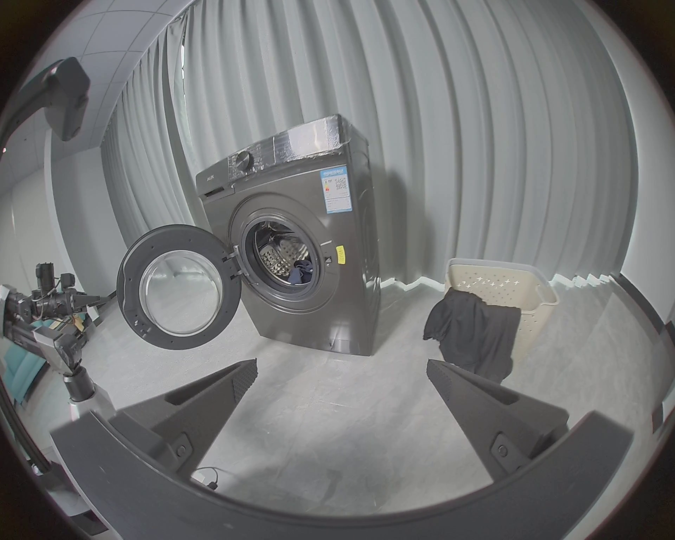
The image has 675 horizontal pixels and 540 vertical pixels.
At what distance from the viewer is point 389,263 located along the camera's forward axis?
1153 millimetres

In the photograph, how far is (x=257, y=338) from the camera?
0.935 metres

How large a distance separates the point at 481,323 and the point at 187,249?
37.75 inches

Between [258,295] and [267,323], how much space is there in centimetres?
17.5

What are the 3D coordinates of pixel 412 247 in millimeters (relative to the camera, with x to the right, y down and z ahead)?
(435, -127, 1021)

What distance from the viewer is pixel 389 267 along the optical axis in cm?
116.5

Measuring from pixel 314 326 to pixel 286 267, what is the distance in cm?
39.7

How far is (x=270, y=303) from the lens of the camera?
745 millimetres

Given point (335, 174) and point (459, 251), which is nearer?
point (335, 174)

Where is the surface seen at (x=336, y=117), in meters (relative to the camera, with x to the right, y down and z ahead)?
(-0.004, -0.355, 0.351)

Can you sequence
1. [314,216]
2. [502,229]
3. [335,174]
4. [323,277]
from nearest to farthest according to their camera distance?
[335,174]
[314,216]
[323,277]
[502,229]

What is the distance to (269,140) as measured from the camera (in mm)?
419

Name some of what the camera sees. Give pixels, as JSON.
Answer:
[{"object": "panelled ceiling", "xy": [133, 41]}]

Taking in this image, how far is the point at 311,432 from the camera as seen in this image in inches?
19.29

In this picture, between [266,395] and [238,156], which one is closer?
[238,156]

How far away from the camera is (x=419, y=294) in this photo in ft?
3.477

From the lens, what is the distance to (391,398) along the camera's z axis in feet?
1.843

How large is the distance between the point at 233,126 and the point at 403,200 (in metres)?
1.186
